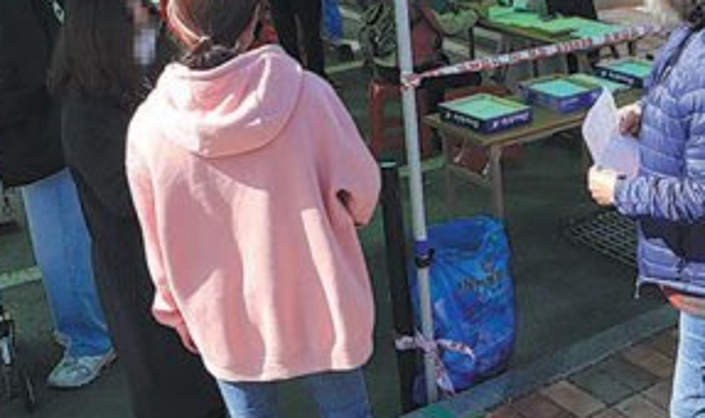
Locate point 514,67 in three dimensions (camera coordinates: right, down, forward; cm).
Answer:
(116, -101, 760)

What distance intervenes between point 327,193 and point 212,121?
342 mm

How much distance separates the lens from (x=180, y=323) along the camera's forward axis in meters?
2.90

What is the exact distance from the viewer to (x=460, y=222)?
4.23 m

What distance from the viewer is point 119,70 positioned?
333 cm

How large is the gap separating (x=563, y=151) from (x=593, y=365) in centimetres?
289

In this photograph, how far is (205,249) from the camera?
2679 mm

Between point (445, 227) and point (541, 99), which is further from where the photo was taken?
point (541, 99)

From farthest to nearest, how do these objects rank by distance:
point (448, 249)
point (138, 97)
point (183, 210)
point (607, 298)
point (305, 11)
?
point (305, 11), point (607, 298), point (448, 249), point (138, 97), point (183, 210)

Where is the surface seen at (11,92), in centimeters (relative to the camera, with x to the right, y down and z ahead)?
(-124, -43, 414)

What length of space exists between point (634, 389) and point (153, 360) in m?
1.79

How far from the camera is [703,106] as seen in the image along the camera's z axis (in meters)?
2.42

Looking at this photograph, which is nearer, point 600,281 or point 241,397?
point 241,397

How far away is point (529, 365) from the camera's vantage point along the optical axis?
4.24 m

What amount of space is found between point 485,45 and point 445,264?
17.0ft

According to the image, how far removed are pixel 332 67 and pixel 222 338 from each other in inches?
273

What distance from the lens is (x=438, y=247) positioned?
4096 mm

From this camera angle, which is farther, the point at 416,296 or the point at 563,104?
the point at 563,104

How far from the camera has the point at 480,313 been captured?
4008mm

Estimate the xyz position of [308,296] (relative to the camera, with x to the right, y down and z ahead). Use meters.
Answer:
(-0.11, 0.22, 2.70)

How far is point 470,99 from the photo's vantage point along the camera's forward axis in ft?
17.7

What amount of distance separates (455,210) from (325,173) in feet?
11.6

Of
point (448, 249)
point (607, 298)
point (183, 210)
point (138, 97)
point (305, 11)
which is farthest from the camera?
point (305, 11)
